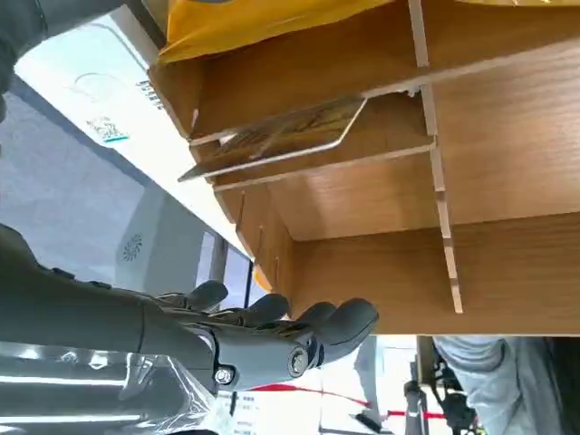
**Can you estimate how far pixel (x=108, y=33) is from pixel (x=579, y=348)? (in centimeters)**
~73.6 cm

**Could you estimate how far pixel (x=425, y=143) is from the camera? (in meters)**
Around 0.150 m.

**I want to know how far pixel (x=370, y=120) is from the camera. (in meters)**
Its depth is about 0.165 m.

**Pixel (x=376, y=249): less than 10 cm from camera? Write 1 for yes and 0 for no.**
0

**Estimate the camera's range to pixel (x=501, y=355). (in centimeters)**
Pixel (x=501, y=355) sits about 62.4 cm away.

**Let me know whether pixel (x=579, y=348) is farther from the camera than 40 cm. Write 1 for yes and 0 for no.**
1

